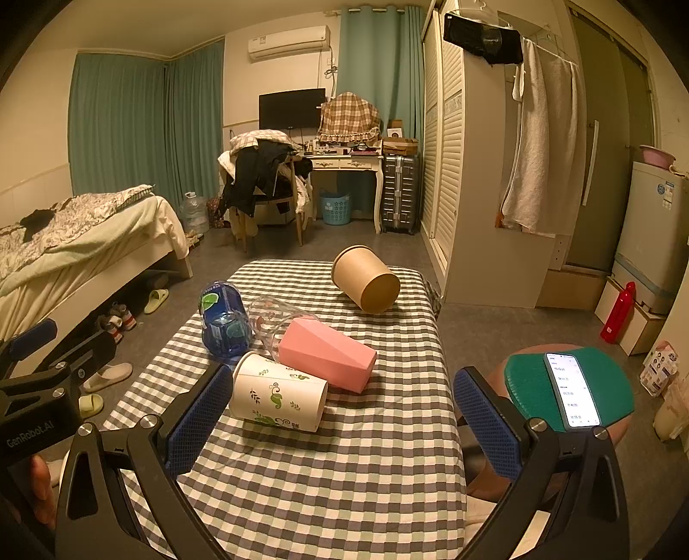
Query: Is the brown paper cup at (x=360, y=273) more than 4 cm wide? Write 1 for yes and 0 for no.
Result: 1
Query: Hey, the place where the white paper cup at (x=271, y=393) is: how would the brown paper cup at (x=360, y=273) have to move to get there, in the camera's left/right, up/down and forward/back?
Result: Left by 8.8 cm, then down by 11.6 cm, then back by 18.4 cm
